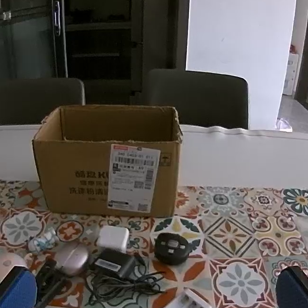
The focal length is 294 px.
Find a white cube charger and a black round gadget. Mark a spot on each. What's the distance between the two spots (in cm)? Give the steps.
White cube charger: at (114, 238), depth ≈ 44.0 cm
Black round gadget: at (171, 248), depth ≈ 43.1 cm
Gap across the image ≈ 8.9 cm
Depth gap = 44.0 - 43.1 = 0.9 cm
Total distance = √(gap across the image² + depth gap²) = √(8.9² + 0.9²) = 8.9 cm
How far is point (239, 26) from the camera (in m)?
1.39
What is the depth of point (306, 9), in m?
2.82
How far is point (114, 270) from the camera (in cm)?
38.6
